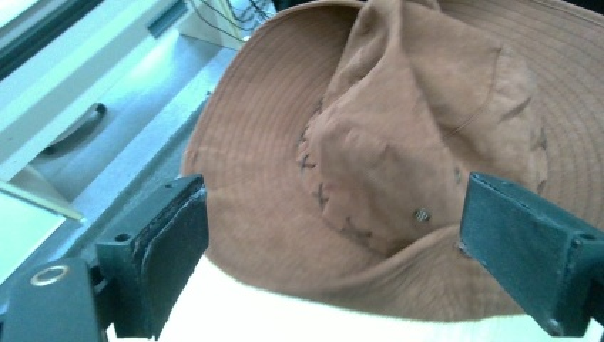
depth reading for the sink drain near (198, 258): Not in the image
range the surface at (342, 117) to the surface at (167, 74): 1819 mm
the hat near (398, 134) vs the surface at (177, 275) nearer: The surface at (177, 275)
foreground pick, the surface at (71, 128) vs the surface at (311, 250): The surface at (311, 250)
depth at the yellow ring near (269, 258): Not visible
